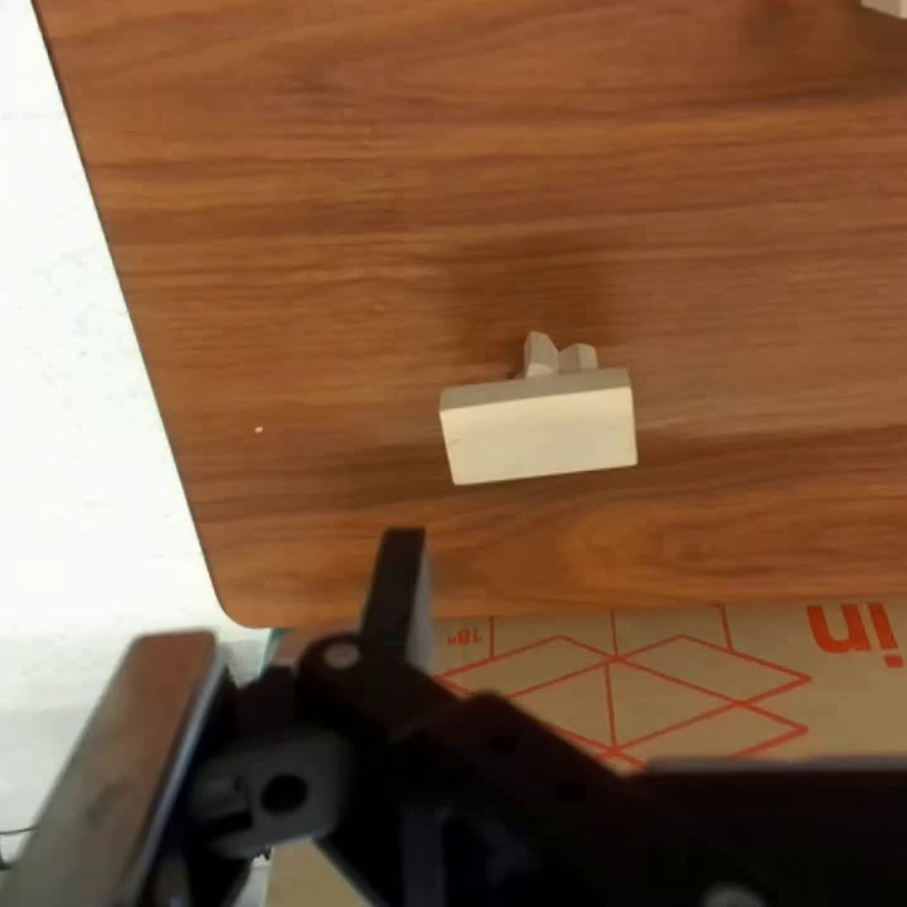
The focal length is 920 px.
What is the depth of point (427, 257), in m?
0.30
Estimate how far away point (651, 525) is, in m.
0.35
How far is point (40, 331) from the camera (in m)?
1.14
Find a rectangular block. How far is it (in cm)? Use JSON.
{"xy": [539, 426], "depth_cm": 28.1}
